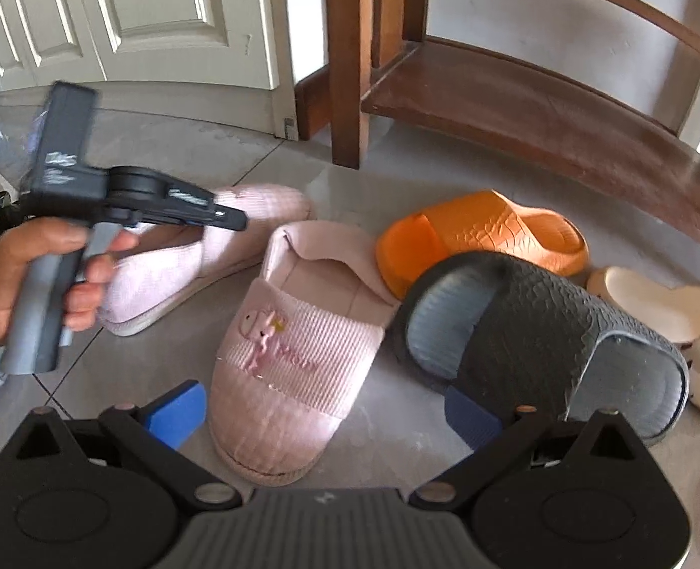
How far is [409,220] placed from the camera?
12.95 inches

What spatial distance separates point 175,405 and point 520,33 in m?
0.725

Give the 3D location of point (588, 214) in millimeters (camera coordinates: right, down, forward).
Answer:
(321, -96, 432)

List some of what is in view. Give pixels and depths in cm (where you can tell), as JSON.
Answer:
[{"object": "dark wooden rack", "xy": [509, 101], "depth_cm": 39.9}, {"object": "black slide sandal", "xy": [550, 327], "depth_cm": 21.2}, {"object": "orange slide sandal", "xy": [484, 237], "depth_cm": 28.0}, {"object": "pink ribbed-knit slipper", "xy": [291, 358], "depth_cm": 25.3}, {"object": "pale grey tiled floor", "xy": [399, 438], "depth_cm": 26.1}, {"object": "cream sandal", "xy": [670, 317]}]

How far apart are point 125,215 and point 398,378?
0.224 meters

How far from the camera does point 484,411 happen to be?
102 millimetres

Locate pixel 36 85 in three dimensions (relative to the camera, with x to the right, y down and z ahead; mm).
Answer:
(-798, -536, 625)

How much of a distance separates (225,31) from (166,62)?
5.41 inches

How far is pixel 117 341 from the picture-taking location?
0.996ft

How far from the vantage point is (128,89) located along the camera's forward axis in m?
0.544

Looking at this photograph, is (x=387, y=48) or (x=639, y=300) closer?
(x=639, y=300)

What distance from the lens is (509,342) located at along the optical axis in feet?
0.722

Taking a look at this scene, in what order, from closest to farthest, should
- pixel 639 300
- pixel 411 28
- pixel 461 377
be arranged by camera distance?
pixel 461 377 < pixel 639 300 < pixel 411 28

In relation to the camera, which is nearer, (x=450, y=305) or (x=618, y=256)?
(x=450, y=305)

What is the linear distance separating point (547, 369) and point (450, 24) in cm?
64.0

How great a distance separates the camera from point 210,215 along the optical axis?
24.7 centimetres

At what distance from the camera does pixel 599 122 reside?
0.401 m

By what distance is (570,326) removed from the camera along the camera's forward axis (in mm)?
207
